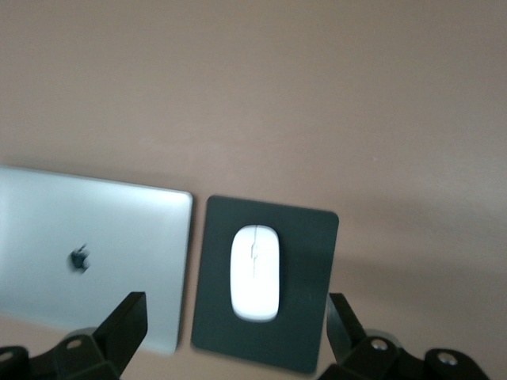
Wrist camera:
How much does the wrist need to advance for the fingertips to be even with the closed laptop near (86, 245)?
The closed laptop near (86, 245) is 24.0 cm ahead.
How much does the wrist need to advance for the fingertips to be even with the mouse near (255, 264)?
The mouse near (255, 264) is 19.0 cm ahead.
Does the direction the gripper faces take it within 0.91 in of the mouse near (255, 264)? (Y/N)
N.
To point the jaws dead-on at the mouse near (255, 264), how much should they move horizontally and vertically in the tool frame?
To center the mouse near (255, 264) on the tool axis, the gripper moves 0.9 cm to the right and 3.8 cm down.
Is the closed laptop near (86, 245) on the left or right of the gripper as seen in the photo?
The answer is left.
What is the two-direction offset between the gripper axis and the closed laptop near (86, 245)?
The gripper should go 21.6 cm to the left and 2.9 cm down.
